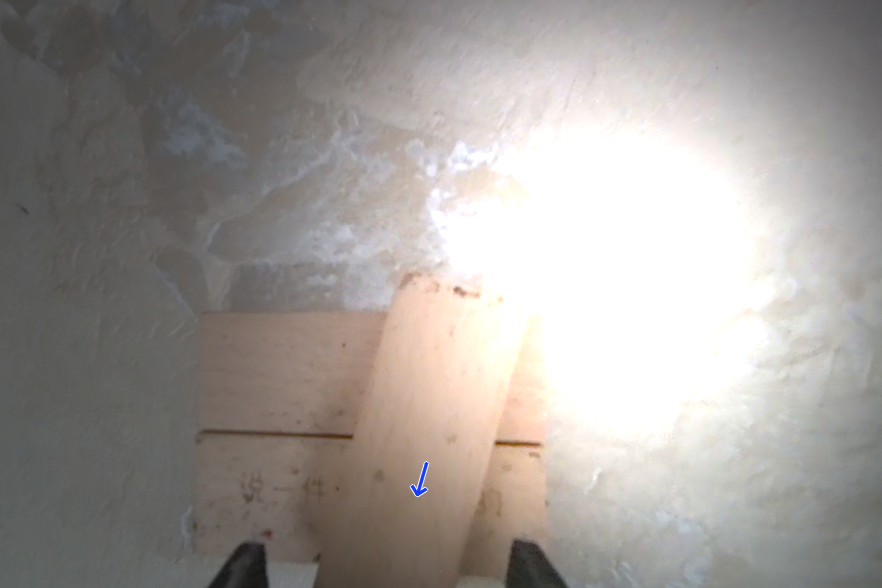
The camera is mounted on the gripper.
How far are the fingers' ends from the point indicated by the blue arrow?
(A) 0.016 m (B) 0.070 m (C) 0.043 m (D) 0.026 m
(A) 0.016 m
